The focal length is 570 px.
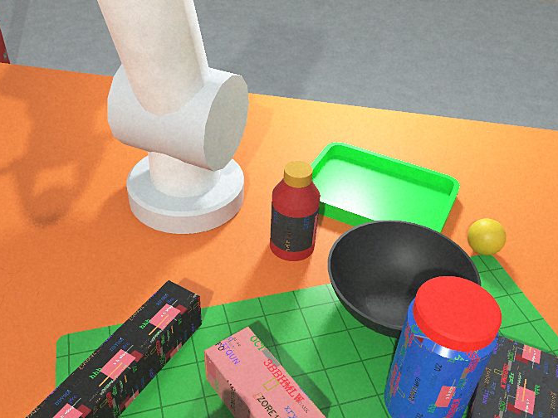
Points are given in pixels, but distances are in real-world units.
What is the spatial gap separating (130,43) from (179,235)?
0.783 ft

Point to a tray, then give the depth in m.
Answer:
(380, 188), 0.754 m

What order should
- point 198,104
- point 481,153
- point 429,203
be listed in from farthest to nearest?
point 481,153
point 429,203
point 198,104

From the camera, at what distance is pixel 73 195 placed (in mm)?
720

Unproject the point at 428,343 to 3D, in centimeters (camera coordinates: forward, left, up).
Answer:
(42.0, -11.0, -10.0)

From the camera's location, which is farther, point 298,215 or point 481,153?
point 481,153

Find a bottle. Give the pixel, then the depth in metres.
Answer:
(294,213), 0.602 metres

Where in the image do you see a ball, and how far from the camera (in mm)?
(487, 236), 639 mm

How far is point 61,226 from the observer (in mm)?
675

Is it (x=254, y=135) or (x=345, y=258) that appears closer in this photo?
(x=345, y=258)

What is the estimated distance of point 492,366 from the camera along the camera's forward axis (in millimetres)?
515

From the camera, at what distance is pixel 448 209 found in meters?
0.700

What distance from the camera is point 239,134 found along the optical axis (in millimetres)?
669

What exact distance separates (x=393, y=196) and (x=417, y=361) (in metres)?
0.338

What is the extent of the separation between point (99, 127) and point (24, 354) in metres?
0.398

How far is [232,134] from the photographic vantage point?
2.134 ft

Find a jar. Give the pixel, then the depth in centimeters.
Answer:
[442,349], 41.5 centimeters

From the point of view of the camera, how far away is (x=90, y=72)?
2.418 metres

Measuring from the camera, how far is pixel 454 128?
886 mm

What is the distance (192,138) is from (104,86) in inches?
16.40

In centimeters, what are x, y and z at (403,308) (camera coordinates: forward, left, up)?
(59.4, -13.1, -10.4)
